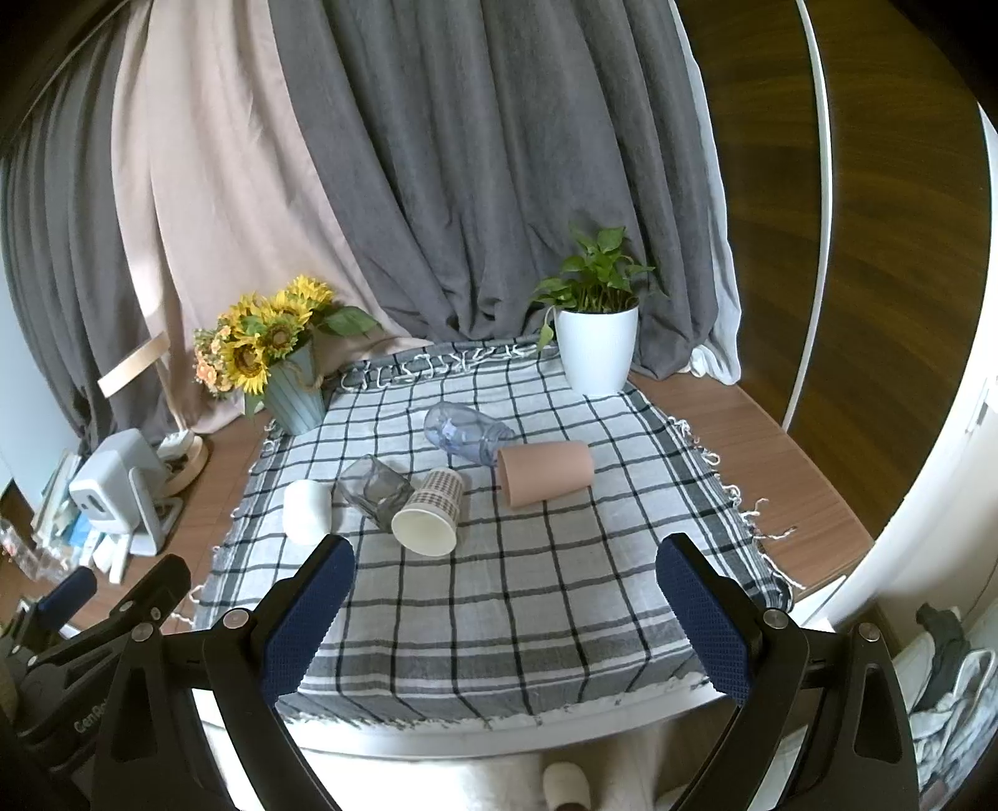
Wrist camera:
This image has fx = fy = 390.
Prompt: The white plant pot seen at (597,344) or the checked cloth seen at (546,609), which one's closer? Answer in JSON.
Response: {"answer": "checked cloth"}

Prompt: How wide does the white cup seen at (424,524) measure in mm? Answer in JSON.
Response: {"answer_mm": 60}

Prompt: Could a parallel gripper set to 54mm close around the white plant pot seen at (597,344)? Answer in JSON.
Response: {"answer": false}

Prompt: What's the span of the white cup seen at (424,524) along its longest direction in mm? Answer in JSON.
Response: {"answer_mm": 100}

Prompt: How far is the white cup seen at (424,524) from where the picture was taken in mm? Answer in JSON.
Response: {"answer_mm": 392}

